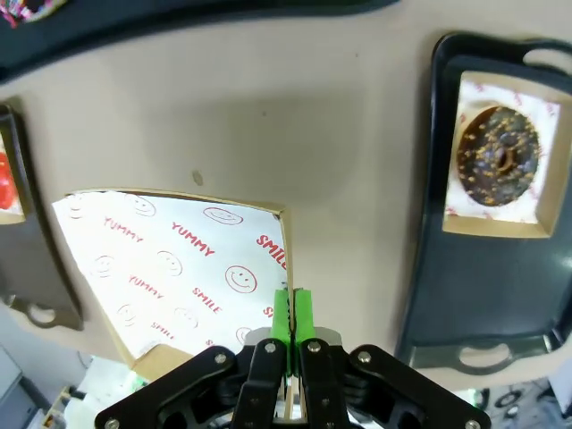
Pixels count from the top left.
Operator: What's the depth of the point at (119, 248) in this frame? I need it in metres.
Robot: Roughly 0.168 metres.
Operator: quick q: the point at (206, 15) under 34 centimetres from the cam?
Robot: Yes
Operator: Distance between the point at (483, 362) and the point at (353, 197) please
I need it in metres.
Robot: It's about 0.322 metres.
